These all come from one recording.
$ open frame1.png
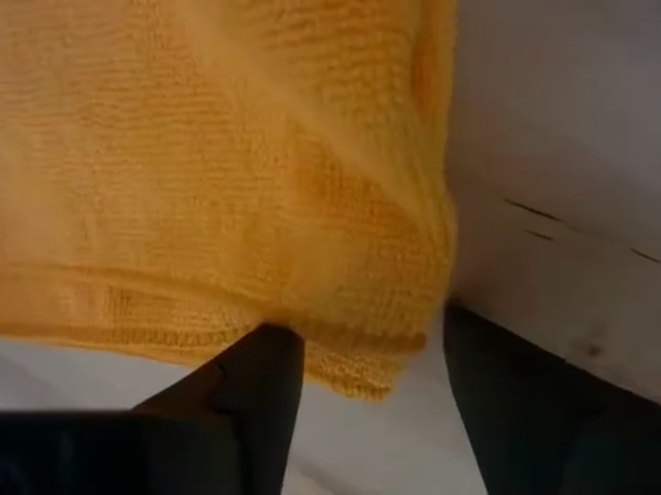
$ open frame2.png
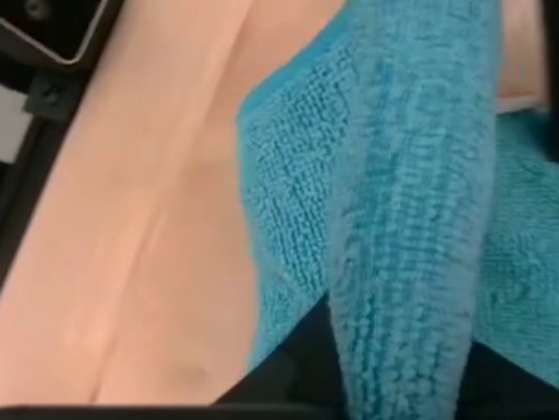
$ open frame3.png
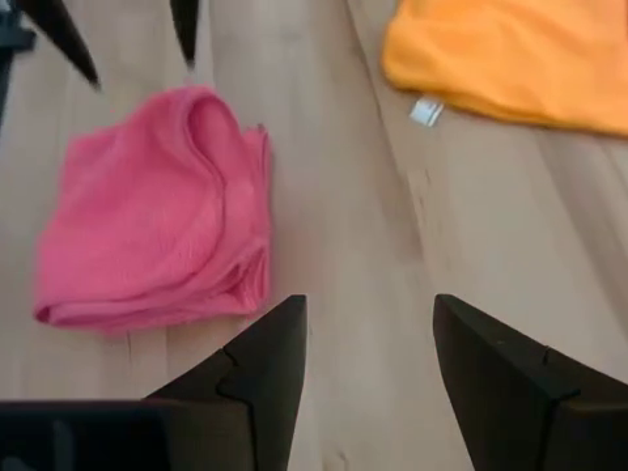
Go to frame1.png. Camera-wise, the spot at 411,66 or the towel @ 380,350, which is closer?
the spot at 411,66
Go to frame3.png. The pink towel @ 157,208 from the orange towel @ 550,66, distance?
336 millimetres
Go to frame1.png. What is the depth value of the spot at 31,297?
136 millimetres
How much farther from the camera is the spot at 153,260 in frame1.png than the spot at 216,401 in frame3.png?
60 millimetres
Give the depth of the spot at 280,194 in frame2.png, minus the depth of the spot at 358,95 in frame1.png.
45 millimetres
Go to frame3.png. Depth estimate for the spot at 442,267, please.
295 millimetres
